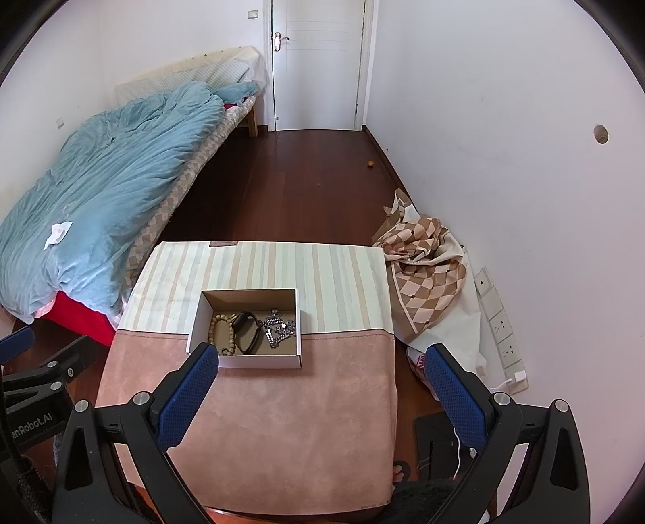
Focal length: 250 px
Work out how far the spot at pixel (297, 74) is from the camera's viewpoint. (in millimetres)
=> 1683 millimetres.
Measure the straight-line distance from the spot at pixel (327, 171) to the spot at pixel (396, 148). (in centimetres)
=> 50.7 centimetres.
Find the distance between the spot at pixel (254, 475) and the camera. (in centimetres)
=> 27.8 centimetres.
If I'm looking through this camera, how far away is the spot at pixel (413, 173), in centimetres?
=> 126.4 centimetres.
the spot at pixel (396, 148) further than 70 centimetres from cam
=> Yep.
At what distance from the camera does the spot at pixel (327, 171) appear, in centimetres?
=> 162.9 centimetres.
